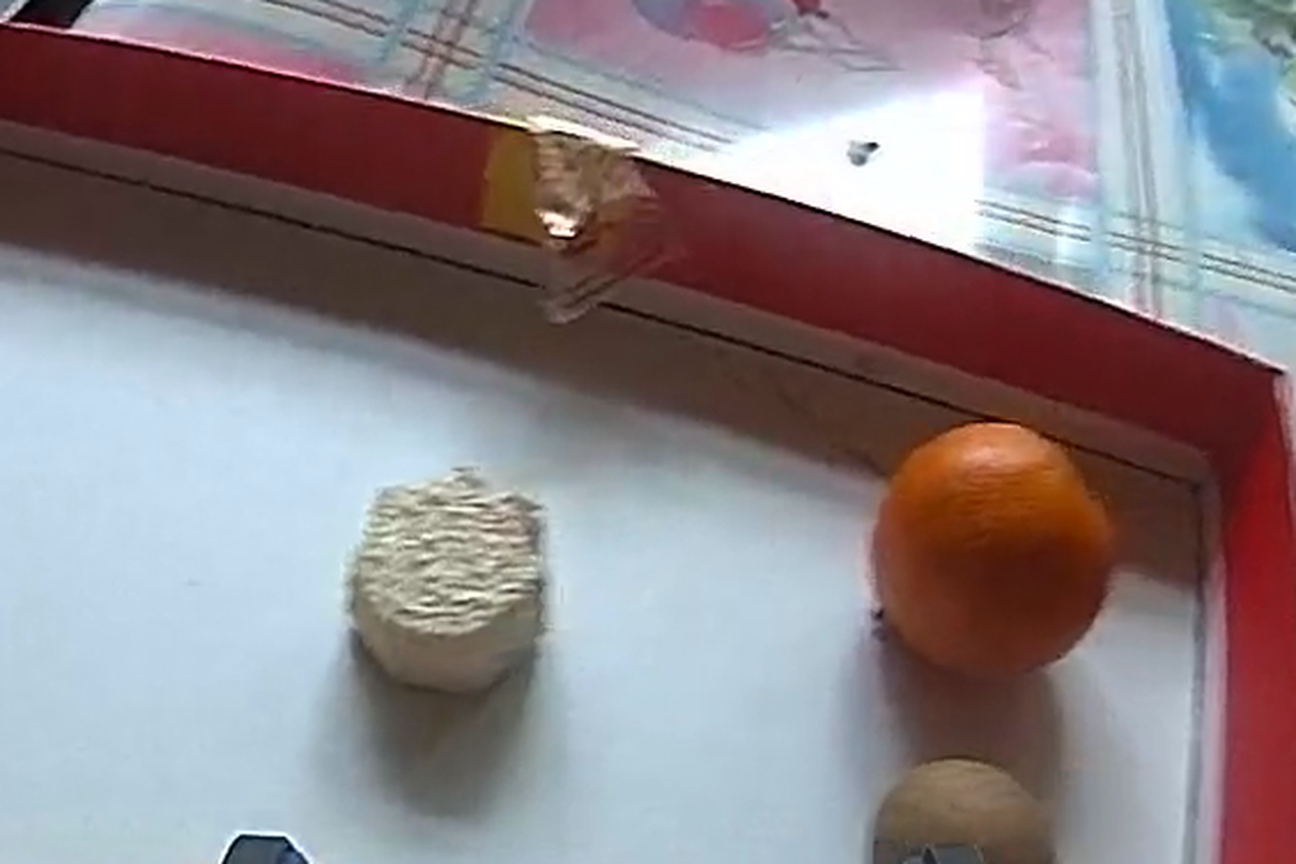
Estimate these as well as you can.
### For a two-finger grasp, how wide is the beige cut chunk @ column 456, row 571 (cm)?
2.5 cm.

### distance from camera to the beige cut chunk @ column 456, row 571 (cm)?
17.9 cm.

